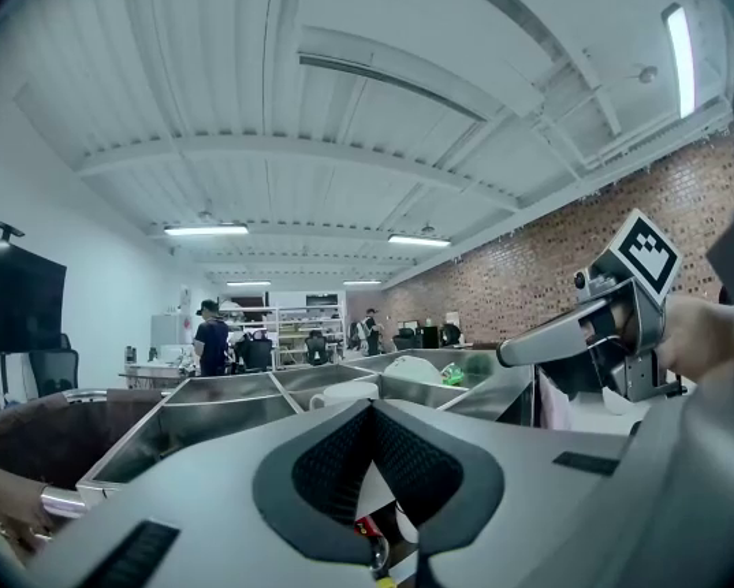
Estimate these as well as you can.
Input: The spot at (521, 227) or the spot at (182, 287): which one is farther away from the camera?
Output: spot at (182, 287)
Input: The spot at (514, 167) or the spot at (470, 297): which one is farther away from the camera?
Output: spot at (470, 297)
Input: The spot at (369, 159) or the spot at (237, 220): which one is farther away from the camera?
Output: spot at (237, 220)
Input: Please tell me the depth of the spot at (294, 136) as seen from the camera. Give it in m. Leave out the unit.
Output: 1.64
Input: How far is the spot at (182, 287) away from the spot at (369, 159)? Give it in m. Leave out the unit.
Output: 4.20
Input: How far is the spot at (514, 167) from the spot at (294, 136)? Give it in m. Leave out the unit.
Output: 2.59
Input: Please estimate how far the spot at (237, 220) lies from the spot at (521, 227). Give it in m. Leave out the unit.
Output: 4.70
